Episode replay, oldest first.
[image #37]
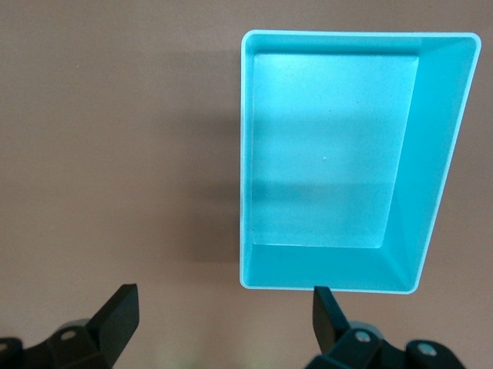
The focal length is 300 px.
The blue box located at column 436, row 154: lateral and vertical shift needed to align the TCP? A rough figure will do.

24 cm right / 7 cm up

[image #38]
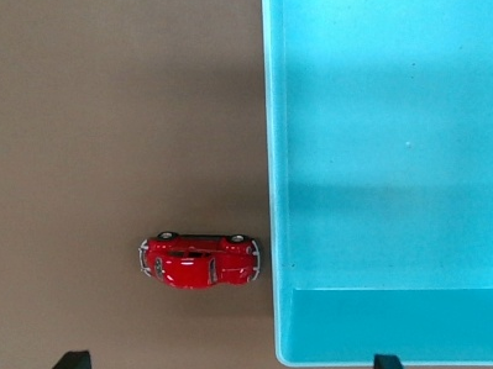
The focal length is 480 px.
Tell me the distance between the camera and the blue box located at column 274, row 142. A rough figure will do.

34 cm

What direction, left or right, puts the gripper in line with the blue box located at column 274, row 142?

Right

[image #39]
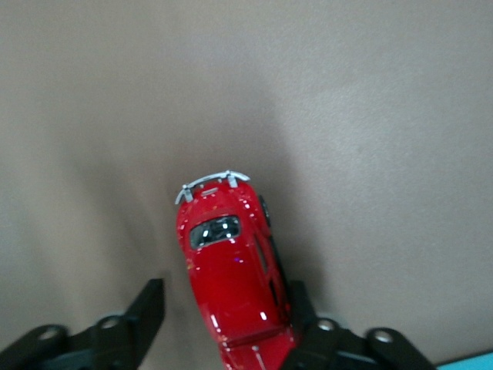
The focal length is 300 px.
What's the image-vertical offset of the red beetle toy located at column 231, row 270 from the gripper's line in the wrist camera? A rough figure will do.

3 cm up

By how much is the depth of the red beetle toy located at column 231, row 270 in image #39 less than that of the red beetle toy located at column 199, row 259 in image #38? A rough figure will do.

31 cm

